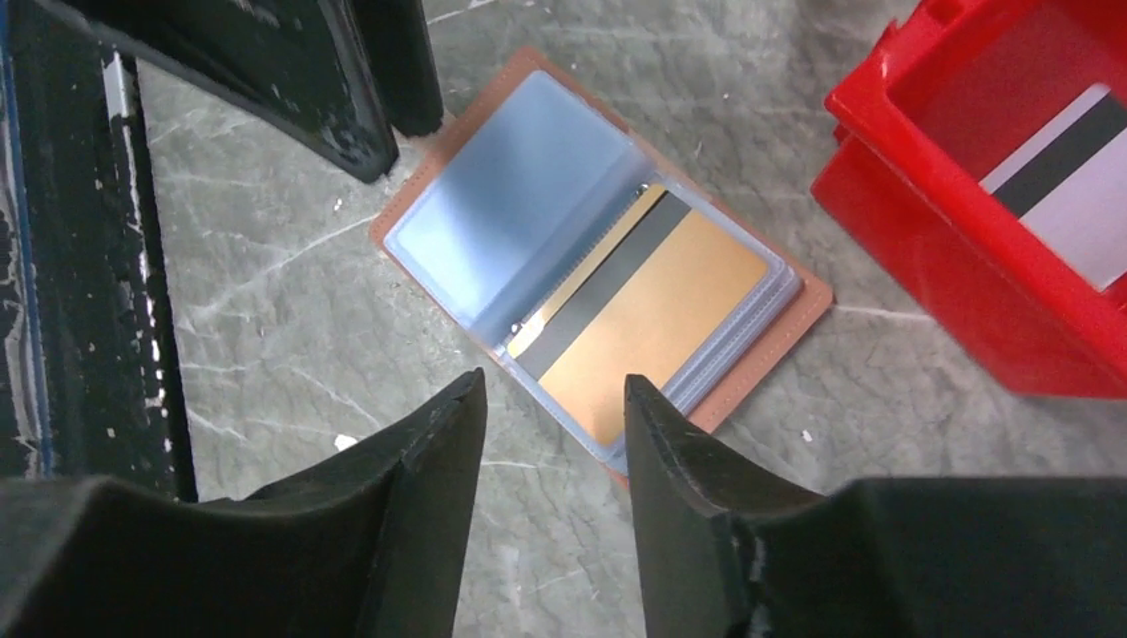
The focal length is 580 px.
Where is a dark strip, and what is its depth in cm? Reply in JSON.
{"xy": [670, 209], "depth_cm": 21.3}
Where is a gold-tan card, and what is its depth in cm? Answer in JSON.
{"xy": [667, 275], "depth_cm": 20.7}
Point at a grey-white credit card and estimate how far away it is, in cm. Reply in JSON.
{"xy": [1058, 182], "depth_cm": 20.2}
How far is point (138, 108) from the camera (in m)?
0.276
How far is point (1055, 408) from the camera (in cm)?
19.8
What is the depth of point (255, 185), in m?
0.260
